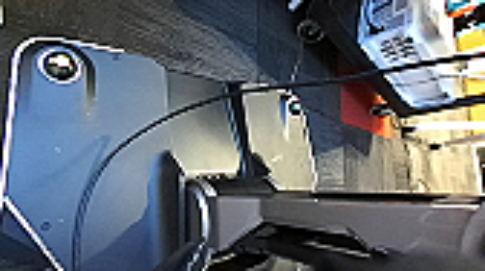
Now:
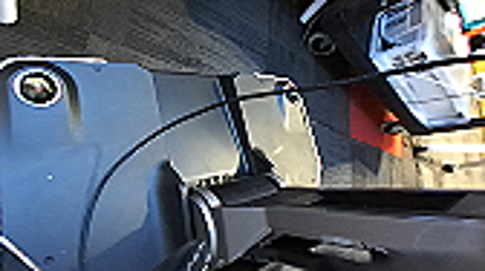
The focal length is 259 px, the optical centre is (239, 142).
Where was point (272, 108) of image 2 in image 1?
[275, 117]
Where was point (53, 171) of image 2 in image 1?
[61, 144]
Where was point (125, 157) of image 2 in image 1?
[130, 139]
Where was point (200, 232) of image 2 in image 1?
[193, 220]
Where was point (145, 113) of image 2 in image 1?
[154, 104]
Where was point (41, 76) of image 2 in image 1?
[65, 56]
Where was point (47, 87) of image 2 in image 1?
[68, 67]
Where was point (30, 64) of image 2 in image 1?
[55, 45]
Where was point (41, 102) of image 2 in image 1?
[62, 79]
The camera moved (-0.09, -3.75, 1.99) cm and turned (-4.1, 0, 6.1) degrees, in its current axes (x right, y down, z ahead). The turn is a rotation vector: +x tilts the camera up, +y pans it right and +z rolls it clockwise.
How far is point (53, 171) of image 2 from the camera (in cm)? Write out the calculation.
Match in image 1: (61, 144)
Lens distortion: small
Without the rotation = (61, 144) rotated by (4.1, 0, -6.1) degrees = (61, 144)
Parallax in y = 144 - 171 = -27 px
Pixels from centre = 144 - 142 = 2 px
Depth = (focal length × move down - pixels from centre × move ahead) / parallax = (259 × (-3.75) - 2 × 1.99) / (-27) = (-971.25 - 3.98) / (-27) = -975.23 / (-27) = 36.1 cm
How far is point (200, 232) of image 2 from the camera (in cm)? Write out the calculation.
Match in image 1: (193, 220)
Lens distortion: small
Without the rotation = (193, 220) rotated by (4.1, 0, -6.1) degrees = (201, 205)
Parallax in y = 205 - 232 = -27 px
Pixels from centre = 205 - 142 = 63 px
Depth = (focal length × move down - pixels from centre × move ahead) / parallax = (259 × (-3.75) - 63 × 1.99) / (-27) = (-971.25 - 125.37) / (-27) = -1096.62 / (-27) = 40.6 cm
